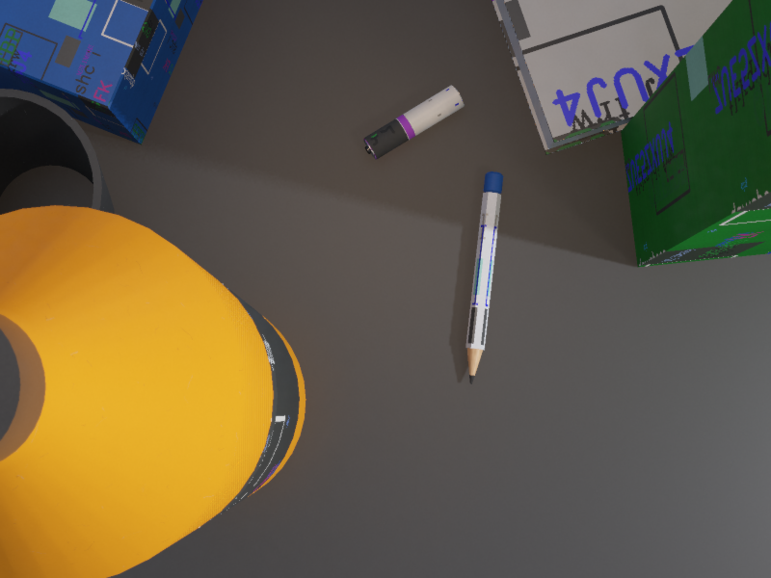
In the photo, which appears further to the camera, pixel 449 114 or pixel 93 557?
pixel 449 114

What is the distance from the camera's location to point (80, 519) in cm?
25.9

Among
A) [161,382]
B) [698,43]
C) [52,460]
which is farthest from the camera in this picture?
[698,43]

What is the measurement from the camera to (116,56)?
0.468 metres

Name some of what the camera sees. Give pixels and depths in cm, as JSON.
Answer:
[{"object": "pencil", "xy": [483, 270], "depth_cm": 51.8}]

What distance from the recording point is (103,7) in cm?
47.0

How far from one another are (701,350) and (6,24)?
1.006ft

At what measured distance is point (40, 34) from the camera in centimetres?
46.9

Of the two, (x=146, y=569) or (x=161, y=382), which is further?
(x=146, y=569)

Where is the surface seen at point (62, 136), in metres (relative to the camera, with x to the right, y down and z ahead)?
(-0.125, -0.059, 0.481)

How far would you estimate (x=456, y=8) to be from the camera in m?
0.536

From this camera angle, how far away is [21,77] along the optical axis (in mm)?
475

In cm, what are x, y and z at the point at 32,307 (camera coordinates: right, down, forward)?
(-6.8, 0.4, 24.1)

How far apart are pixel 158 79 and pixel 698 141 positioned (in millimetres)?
226

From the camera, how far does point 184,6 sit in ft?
1.679

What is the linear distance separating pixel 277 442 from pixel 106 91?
0.155 m

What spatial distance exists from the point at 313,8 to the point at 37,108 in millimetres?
135

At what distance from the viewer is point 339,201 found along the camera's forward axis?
1.733 feet
